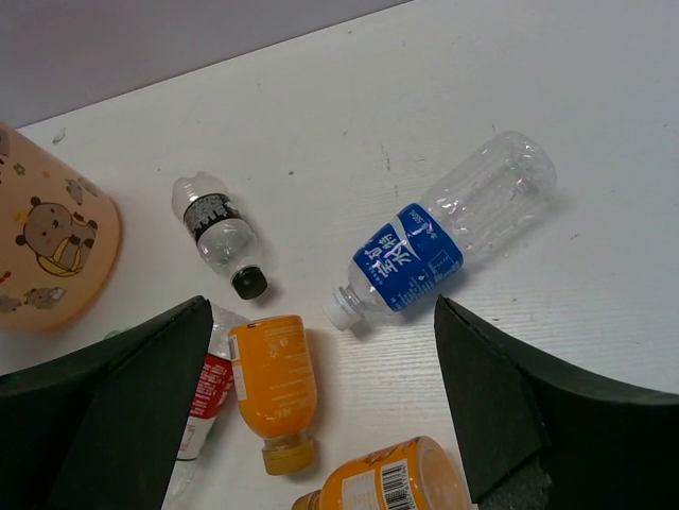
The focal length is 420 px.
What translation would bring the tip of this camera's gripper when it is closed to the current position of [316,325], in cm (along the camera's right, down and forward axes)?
(-1.5, 4.3, 23.8)

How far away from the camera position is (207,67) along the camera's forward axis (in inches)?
23.60

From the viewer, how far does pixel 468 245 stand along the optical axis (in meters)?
0.325

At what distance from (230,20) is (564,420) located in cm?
60.4

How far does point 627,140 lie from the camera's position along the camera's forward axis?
1.130 feet

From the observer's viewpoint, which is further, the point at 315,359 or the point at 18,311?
the point at 18,311

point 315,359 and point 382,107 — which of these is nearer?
point 315,359

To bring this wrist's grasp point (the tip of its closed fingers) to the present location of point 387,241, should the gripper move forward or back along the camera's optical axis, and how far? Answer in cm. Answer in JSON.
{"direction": "forward", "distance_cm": 17.1}

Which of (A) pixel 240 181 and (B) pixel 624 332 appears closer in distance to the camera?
(B) pixel 624 332

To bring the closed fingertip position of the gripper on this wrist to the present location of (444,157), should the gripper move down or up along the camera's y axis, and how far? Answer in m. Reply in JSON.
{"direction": "up", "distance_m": 0.117}

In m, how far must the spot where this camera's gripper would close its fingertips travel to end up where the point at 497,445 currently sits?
0.075

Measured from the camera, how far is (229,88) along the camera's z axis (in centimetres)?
56.3

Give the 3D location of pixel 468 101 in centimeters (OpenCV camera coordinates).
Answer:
(13.0, -16.1, 41.6)

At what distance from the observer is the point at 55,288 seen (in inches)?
18.15

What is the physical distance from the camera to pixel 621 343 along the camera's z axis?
29.4 centimetres

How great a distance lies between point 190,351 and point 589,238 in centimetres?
31.9

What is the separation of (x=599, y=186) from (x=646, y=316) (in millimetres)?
111

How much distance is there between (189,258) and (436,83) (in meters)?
0.334

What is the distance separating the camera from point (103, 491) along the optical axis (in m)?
0.083

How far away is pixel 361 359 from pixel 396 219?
0.408ft

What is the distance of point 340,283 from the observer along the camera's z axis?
39.5 cm

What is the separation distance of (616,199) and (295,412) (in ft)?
1.004

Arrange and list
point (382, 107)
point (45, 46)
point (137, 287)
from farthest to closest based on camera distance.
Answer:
point (45, 46)
point (137, 287)
point (382, 107)

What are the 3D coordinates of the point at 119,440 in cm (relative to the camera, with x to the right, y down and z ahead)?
(-4.7, 3.8, 8.8)

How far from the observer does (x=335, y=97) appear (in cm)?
48.5

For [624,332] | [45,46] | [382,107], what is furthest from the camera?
[45,46]

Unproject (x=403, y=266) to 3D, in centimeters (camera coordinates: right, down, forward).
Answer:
(4.8, 0.4, 31.4)
